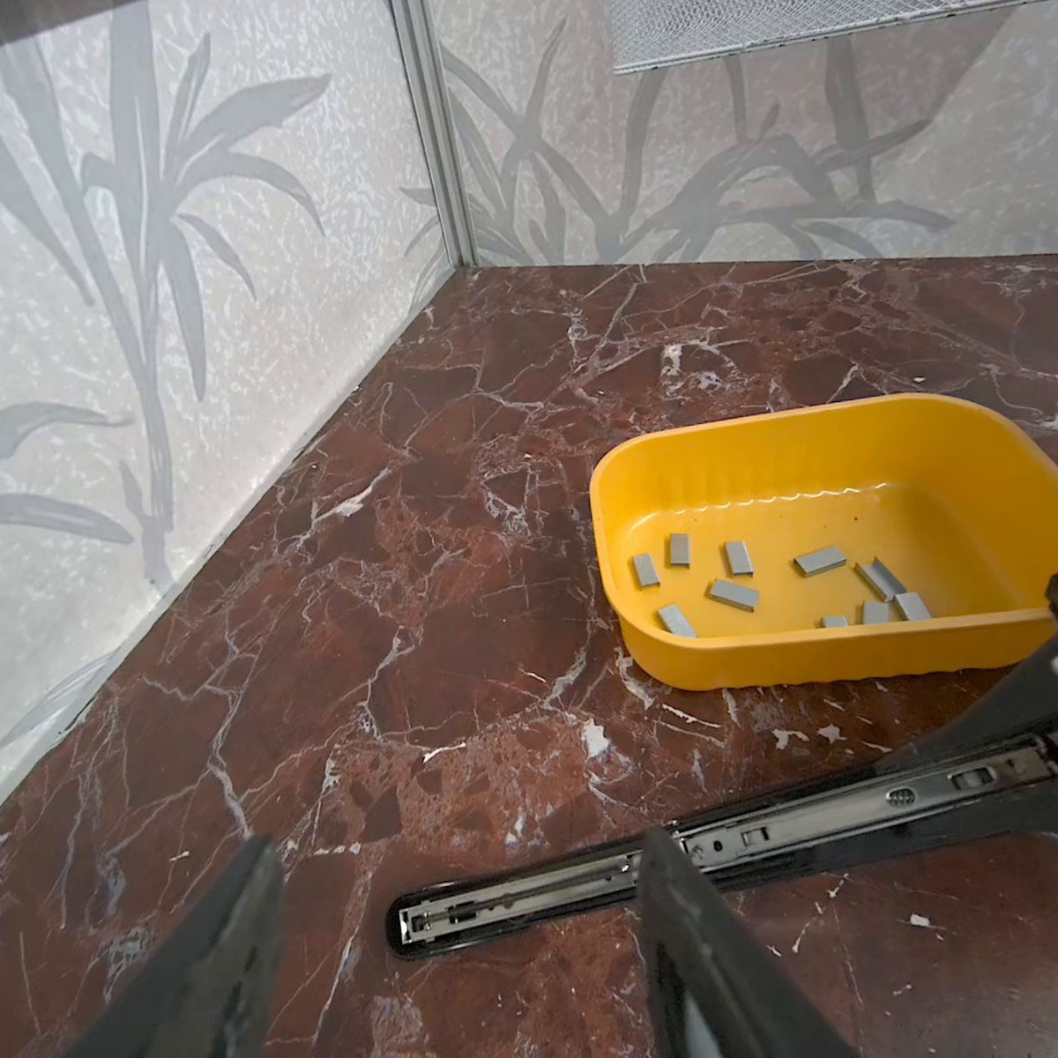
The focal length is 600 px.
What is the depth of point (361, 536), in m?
0.511
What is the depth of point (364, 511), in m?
0.531
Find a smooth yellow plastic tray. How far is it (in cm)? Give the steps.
Position in the image: (912, 479)
Edge pixels: (842, 404), (866, 677)
Size in pixels = sqrt((866 - 842)^2 + (677 - 404)^2) = 274 px
Real size: about 17.1 cm
Distance = focal length * real size / size in pixels = 600 * 17.1 / 274 = 37.4 cm
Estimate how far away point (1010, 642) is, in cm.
29.1
